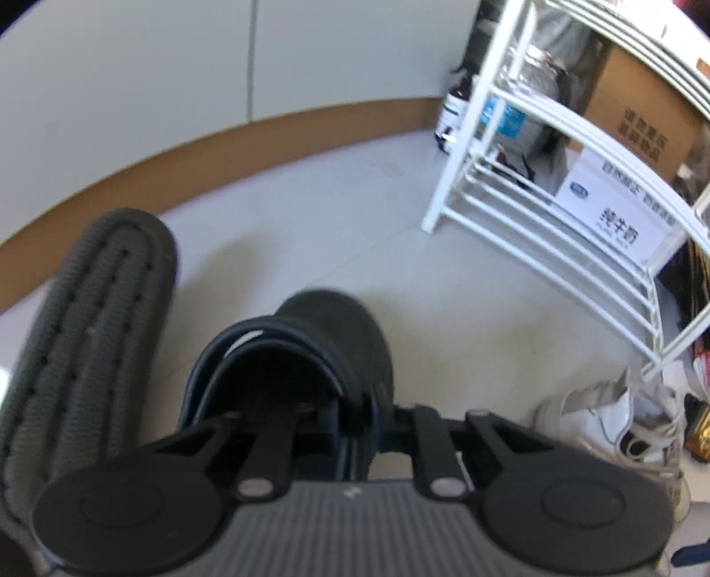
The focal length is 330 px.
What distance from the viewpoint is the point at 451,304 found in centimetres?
35.9

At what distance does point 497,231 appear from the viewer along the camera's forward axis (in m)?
0.457

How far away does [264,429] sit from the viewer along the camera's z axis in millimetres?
85

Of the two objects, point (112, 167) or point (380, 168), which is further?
point (380, 168)

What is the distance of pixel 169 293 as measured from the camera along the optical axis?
0.244m

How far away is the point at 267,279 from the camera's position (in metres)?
0.342

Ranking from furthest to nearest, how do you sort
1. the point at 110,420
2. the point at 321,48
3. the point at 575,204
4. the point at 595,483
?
the point at 575,204 > the point at 321,48 > the point at 110,420 > the point at 595,483

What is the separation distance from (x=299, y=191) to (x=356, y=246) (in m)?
0.133

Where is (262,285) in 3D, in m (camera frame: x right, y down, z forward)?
(-0.095, -0.029, 0.336)

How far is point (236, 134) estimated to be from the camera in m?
0.367

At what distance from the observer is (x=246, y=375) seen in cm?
14.4

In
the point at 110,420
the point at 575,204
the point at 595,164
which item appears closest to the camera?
the point at 110,420

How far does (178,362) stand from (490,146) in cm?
62.2

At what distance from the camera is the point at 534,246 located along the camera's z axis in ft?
1.471

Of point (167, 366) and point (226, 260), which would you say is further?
point (226, 260)

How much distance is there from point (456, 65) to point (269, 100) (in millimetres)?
439

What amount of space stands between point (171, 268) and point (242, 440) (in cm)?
21.4

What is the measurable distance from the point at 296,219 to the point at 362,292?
0.449 feet

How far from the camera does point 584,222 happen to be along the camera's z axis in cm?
49.7

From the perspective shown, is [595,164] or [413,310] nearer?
[413,310]

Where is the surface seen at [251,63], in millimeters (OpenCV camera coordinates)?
(-123, -301, 298)

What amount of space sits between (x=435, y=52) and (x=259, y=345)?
0.628 m

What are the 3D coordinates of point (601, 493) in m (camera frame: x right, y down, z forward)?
(0.051, 0.037, 0.046)
